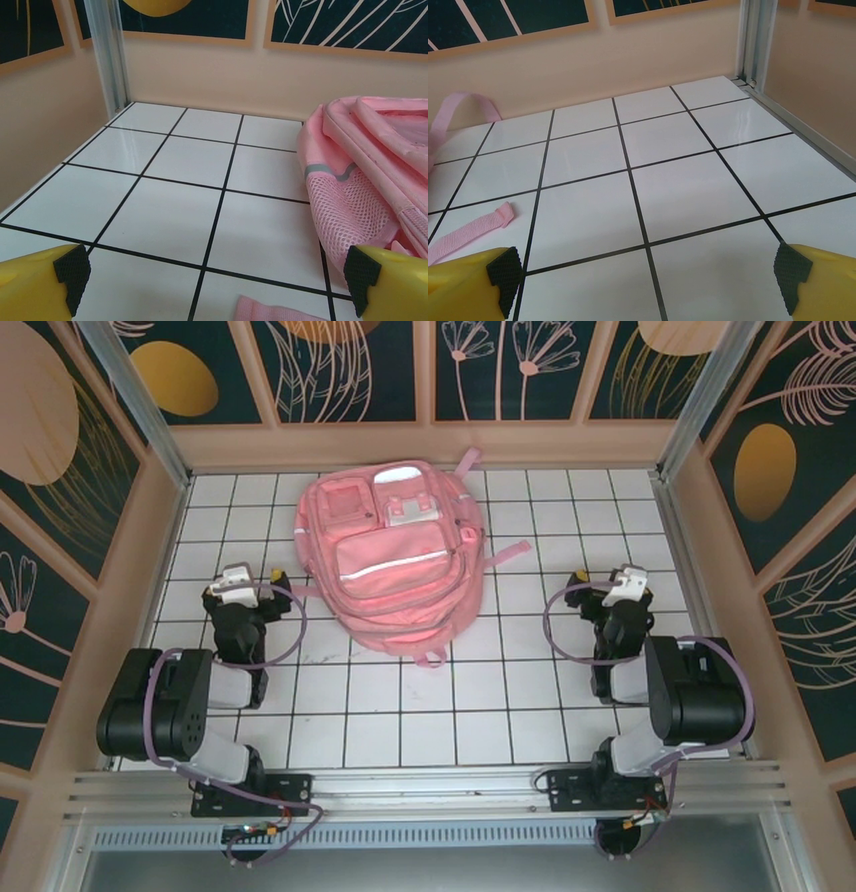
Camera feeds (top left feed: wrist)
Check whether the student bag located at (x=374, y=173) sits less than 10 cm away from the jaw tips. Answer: no
